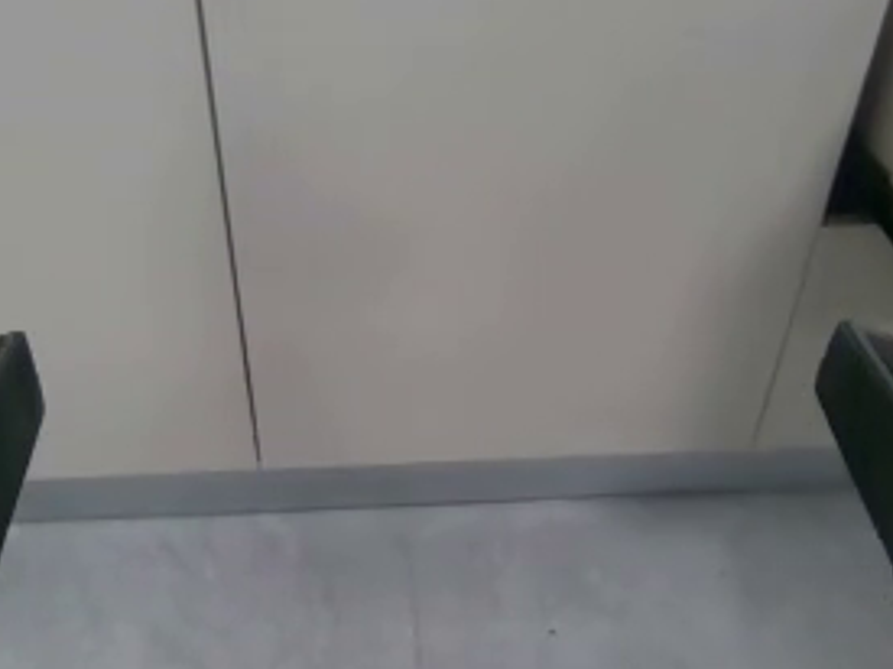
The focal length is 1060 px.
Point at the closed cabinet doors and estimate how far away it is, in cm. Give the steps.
Location: (524, 138)
Endpoints: (225, 139), (842, 139)
Size in pixels = 842 - 225 = 617 px
Real size: about 40.9 cm
Depth = focal length * real size / size in pixels = 1060 * 40.9 / 617 = 70.3 cm
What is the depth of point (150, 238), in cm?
73.5
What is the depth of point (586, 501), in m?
1.010
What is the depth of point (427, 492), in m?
1.007
